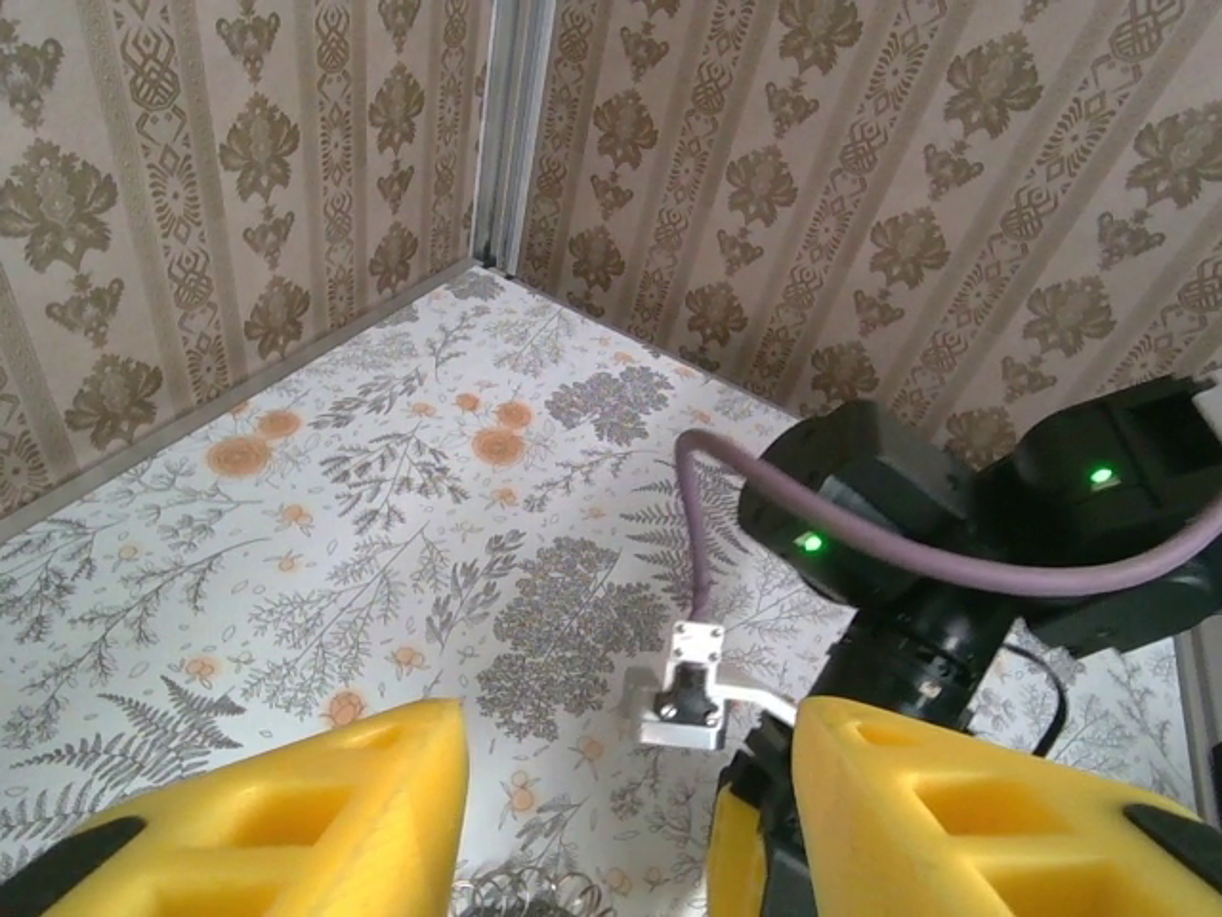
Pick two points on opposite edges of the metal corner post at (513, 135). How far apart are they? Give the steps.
Actual span ≈ 5.4 cm
Opposite edges: (482, 131), (537, 138)
Span in pixels = sqrt((537 - 482)^2 + (138 - 131)^2) = 55 px
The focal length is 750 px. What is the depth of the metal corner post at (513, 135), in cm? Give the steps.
Depth = focal length * actual span / span in pixels = 750 * 5.4 / 55 = 73.6 cm
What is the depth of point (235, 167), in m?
0.497
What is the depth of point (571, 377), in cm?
66.1
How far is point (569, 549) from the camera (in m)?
0.517
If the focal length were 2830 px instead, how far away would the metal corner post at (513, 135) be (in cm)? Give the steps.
Depth = focal length * actual span / span in pixels = 2830 * 5.4 / 55 = 277.9 cm
